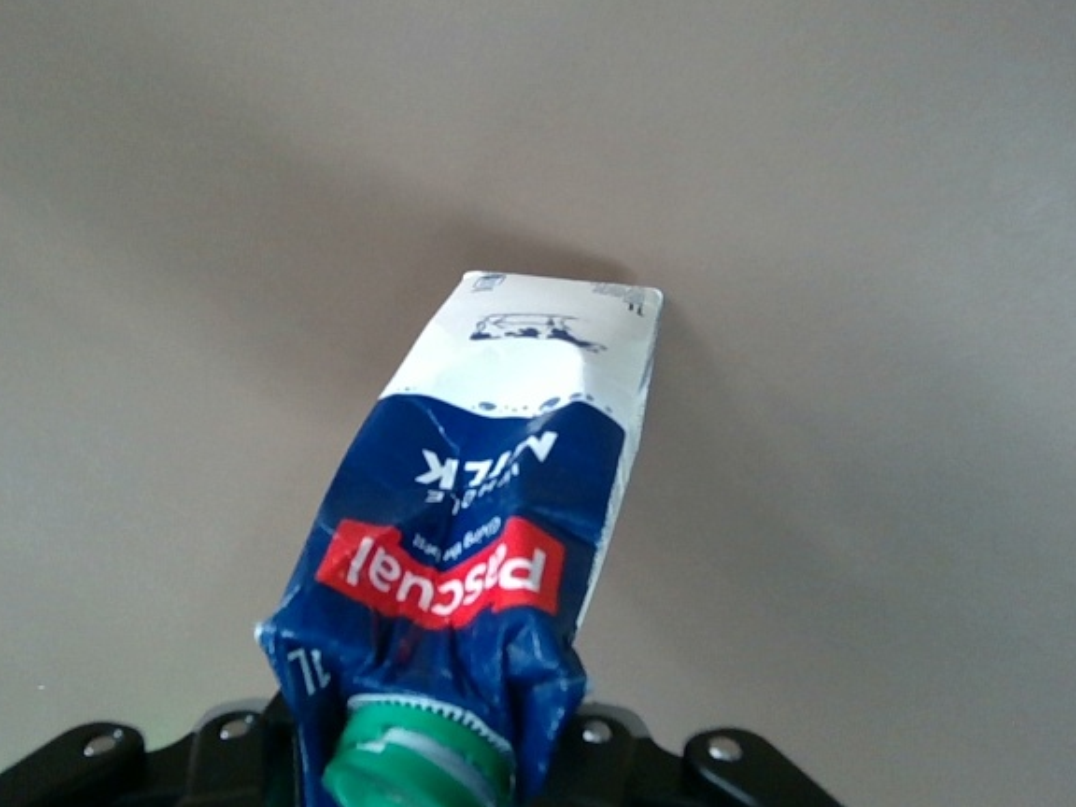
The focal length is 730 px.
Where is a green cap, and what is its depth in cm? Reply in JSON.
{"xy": [417, 779], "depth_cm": 10.3}
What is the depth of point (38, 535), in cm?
41.7
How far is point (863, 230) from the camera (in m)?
0.255
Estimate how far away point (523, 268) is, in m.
0.287
